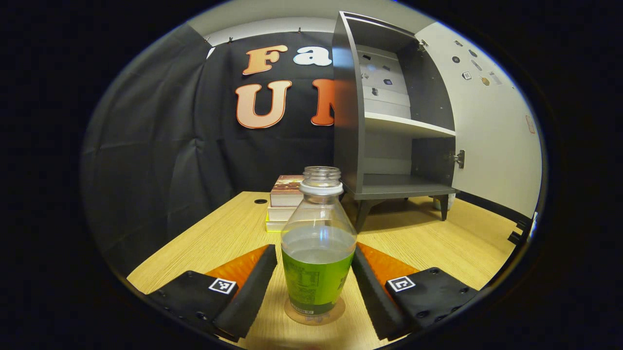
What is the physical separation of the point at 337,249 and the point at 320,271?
0.023 metres

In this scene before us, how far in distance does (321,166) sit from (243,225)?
1.616 ft

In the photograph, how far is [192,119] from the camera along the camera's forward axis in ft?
2.010

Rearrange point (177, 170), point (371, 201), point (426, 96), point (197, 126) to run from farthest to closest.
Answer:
point (197, 126)
point (177, 170)
point (426, 96)
point (371, 201)

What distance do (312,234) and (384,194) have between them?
11.57 inches

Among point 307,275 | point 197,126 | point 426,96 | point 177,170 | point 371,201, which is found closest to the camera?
point 307,275

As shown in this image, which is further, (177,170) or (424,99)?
(177,170)

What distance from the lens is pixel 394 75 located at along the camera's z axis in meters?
0.537

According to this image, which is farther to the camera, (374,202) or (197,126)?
(197,126)

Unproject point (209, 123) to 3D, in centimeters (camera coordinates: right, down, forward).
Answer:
(-56.7, -33.7, 69.2)

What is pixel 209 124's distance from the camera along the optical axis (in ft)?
2.267

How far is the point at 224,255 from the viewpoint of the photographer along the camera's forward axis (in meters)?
0.262

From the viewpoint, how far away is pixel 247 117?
0.714 metres

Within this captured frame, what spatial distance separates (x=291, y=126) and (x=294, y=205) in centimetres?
49.2

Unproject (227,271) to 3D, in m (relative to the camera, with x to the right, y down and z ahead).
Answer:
(-0.061, 0.080, 0.082)

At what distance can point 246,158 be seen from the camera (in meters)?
0.779

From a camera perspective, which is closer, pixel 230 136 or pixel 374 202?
pixel 374 202

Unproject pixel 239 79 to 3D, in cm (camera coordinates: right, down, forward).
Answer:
(-41.4, -63.7, 66.5)

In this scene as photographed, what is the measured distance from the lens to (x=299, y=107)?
0.702 meters

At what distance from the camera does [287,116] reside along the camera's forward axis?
2.345ft

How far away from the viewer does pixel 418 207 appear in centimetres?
52.7

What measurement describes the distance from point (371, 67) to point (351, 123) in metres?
0.523

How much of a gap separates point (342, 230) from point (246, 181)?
800mm
